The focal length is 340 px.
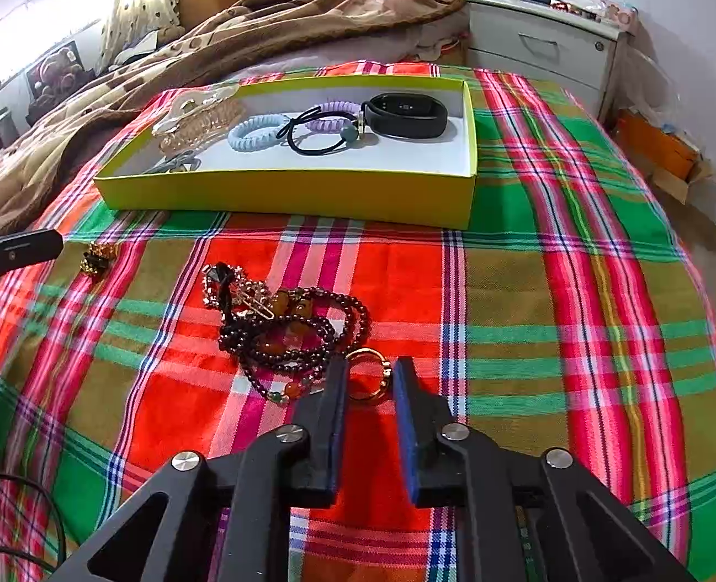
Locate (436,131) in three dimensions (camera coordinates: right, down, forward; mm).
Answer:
(56, -114, 221)

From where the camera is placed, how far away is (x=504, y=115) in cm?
24.8

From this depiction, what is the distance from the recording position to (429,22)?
627 mm

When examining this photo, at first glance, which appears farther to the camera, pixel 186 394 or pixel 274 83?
pixel 274 83

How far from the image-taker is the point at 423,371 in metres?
0.129

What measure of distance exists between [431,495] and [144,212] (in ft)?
0.831

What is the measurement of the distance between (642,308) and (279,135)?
0.863ft

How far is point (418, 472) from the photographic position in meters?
0.069

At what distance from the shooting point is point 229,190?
0.586ft

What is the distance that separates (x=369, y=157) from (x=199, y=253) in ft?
0.407

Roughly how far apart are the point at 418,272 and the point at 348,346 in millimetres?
48

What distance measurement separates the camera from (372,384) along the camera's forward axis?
12.8cm

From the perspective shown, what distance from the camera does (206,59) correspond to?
484 millimetres

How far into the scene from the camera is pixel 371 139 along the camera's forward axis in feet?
0.749

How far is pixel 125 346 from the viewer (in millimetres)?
145

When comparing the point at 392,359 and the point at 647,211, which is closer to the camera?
the point at 392,359

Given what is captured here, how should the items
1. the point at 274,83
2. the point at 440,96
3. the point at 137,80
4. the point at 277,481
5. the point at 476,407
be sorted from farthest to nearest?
the point at 137,80
the point at 274,83
the point at 440,96
the point at 476,407
the point at 277,481

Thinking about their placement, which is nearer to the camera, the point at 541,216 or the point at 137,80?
the point at 541,216

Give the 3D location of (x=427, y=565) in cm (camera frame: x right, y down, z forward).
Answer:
(2.2, 9.0, 8.3)

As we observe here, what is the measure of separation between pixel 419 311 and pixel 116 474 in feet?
0.507

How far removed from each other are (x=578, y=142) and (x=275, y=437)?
0.287 meters

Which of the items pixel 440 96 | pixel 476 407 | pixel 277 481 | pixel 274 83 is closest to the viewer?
pixel 277 481

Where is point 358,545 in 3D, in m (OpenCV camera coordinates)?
(-0.001, 0.086, 0.091)
